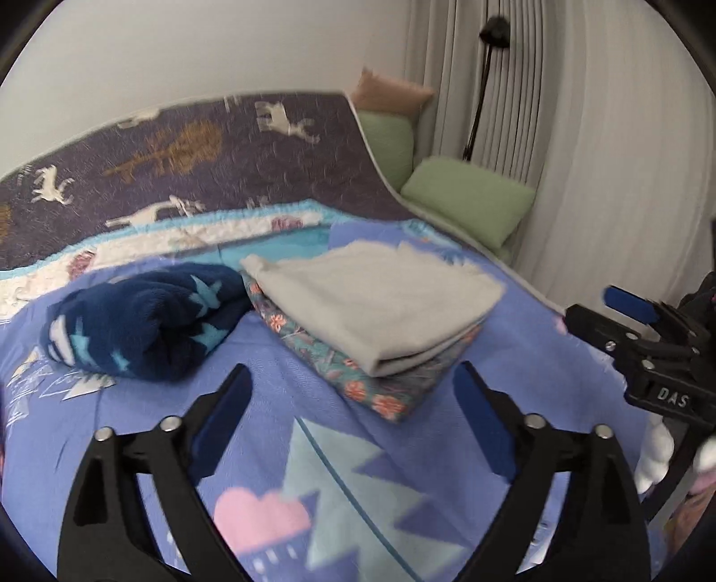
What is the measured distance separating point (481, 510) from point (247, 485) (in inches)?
7.31

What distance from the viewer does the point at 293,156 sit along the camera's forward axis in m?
0.875

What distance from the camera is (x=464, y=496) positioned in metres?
0.164

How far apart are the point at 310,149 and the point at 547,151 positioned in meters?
0.948

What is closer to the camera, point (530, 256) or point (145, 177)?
point (145, 177)

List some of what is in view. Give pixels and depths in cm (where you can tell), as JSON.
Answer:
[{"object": "folded grey garment", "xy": [381, 305]}, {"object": "folded floral garment", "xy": [381, 394]}, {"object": "black lamp", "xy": [488, 67]}, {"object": "blue bedspread", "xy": [278, 394], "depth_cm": 22.0}]

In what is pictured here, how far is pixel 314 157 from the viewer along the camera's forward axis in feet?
3.012

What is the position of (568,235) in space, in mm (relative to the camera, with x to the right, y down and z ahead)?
(861, -224, 854)

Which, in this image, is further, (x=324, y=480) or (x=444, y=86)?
(x=444, y=86)

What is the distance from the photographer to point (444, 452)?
19.7 centimetres

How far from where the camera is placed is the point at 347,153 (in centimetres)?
100.3

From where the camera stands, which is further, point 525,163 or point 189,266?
point 525,163

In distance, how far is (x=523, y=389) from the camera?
28.2 cm

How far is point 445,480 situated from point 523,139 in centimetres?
121.8

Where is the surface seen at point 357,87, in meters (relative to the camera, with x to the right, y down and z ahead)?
(0.011, -0.942, 1.026)

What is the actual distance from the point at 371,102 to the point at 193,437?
1356 millimetres

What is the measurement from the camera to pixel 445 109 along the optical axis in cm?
109.2

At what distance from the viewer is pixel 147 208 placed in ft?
1.768
